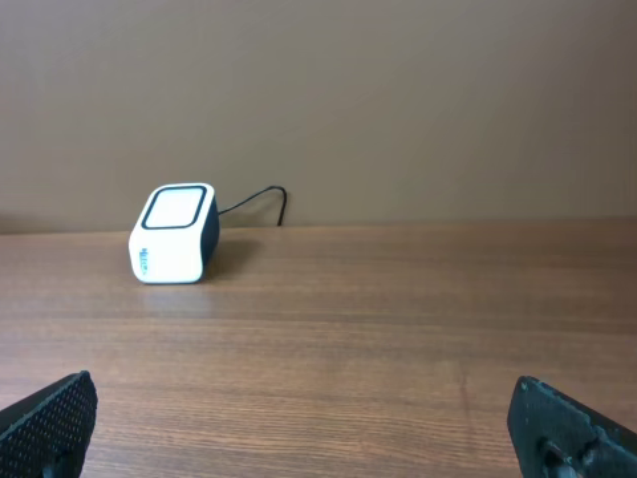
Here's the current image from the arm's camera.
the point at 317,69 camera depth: 54.8 cm
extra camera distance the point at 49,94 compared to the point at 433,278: 11.4 cm
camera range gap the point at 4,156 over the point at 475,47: 13.2 cm
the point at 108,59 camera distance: 56.9 cm
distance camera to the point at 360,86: 55.3 cm
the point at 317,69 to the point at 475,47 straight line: 19.2 cm
